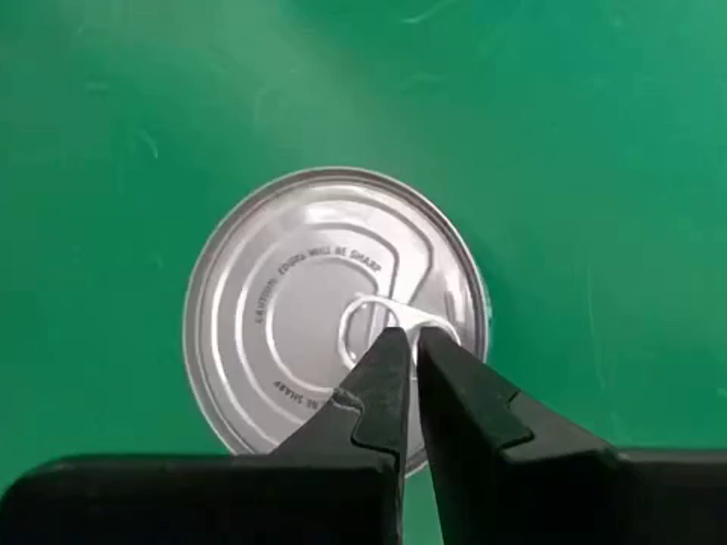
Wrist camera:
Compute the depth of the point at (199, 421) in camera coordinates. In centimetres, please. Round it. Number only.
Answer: 18
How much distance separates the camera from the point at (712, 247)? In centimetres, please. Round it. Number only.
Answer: 13
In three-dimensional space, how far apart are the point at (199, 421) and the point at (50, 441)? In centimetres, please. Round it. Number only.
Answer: 7
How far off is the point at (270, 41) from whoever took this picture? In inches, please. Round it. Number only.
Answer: 7
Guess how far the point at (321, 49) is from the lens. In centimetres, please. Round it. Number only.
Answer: 18
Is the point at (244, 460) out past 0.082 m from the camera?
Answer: No
